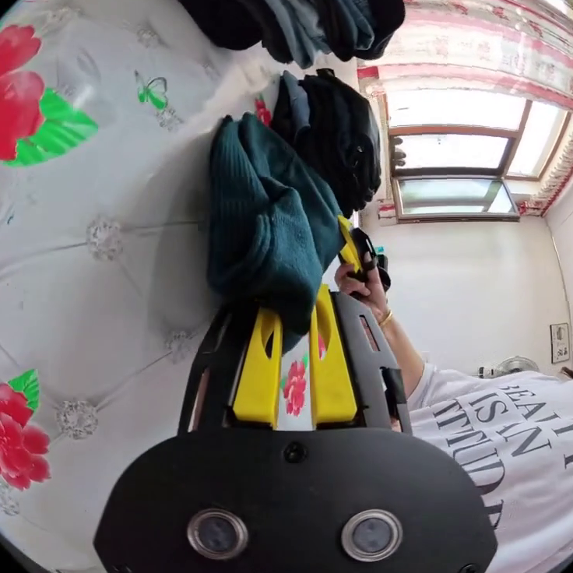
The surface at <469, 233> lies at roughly 2.269 meters from the camera.
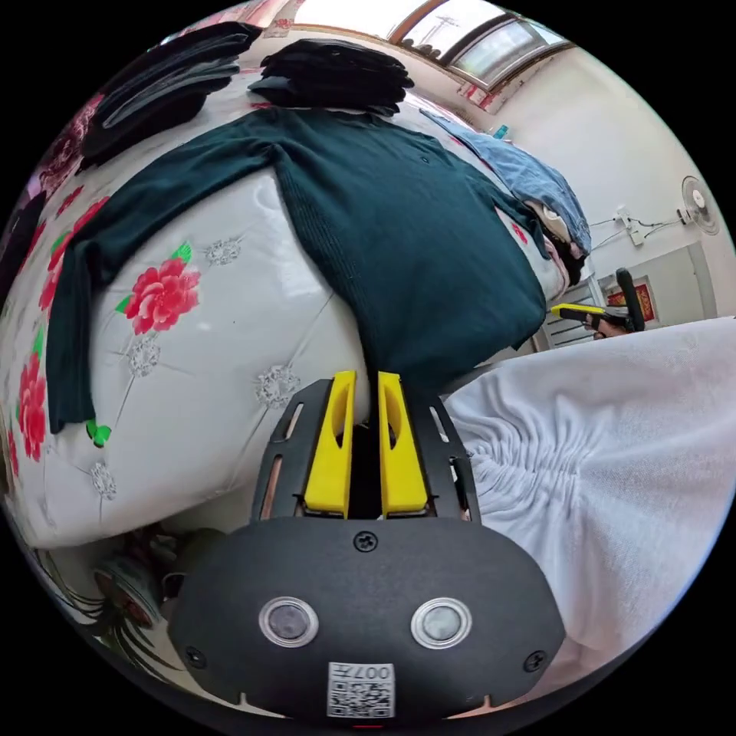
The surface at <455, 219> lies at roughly 0.340 meters from the camera.
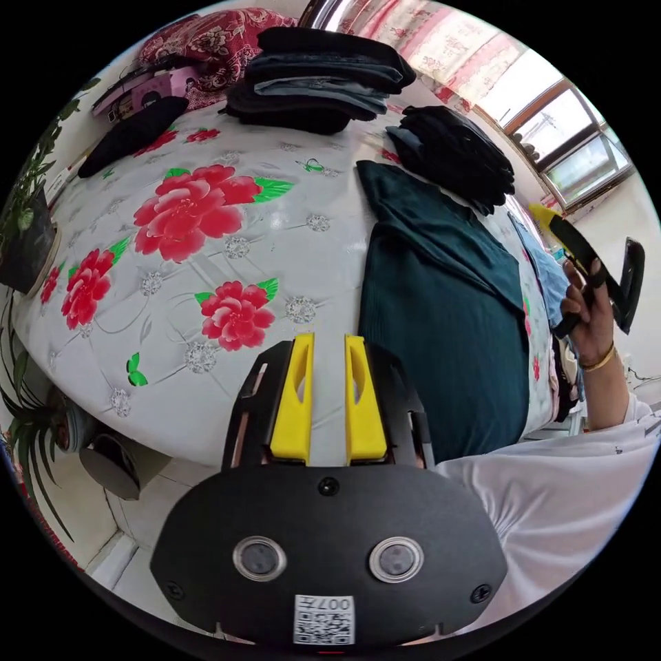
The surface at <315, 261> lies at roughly 0.262 meters from the camera.
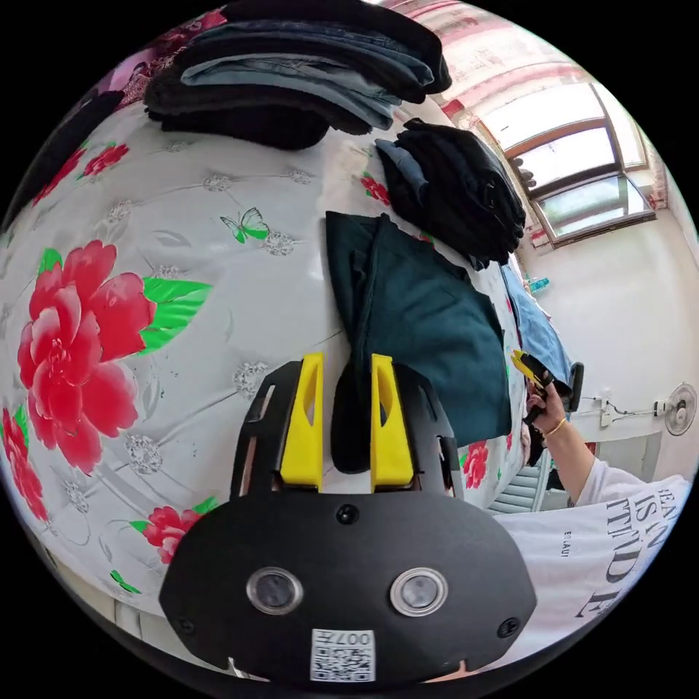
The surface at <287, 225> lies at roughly 0.226 meters from the camera.
